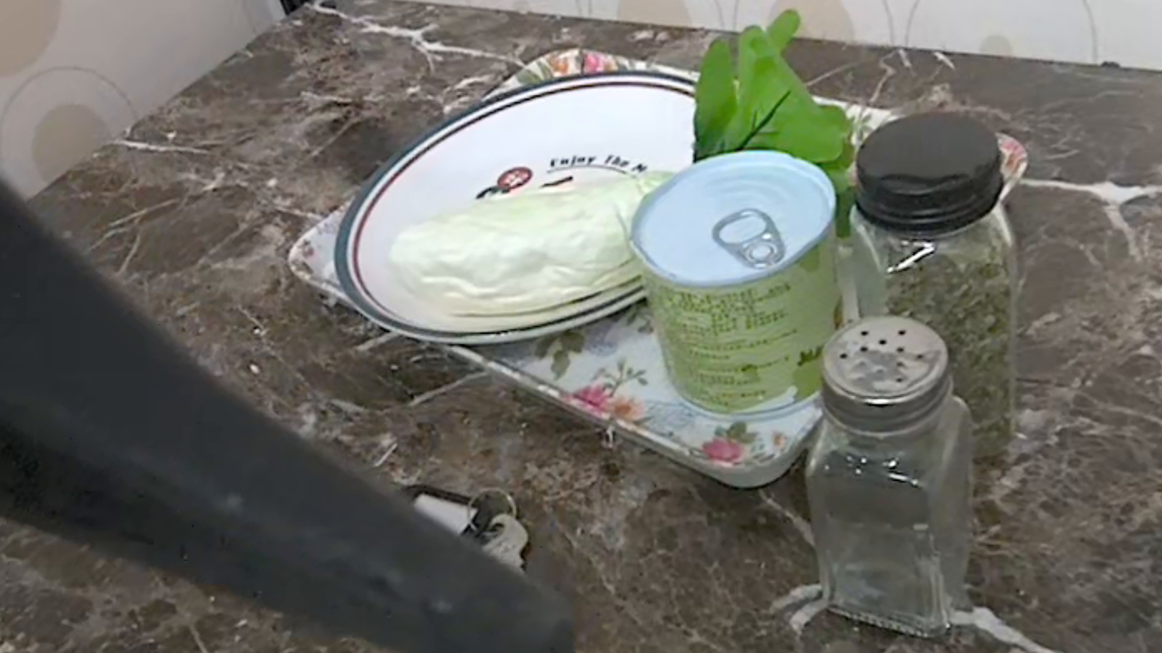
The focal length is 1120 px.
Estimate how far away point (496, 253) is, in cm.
45.9
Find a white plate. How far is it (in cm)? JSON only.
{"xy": [611, 122], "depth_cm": 57.2}
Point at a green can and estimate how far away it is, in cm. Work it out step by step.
Location: (733, 248)
Opposite edges: (732, 155), (738, 415)
Apparent size = √((738 - 732)² + (415 - 155)²) = 260 px
Real size ≈ 9.1 cm
Depth = focal length × real size / apparent size = 1120 × 9.1 / 260 = 39.2 cm
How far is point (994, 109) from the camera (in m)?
0.53
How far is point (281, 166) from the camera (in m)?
0.66
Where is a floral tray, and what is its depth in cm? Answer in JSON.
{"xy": [588, 364], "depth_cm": 46.0}
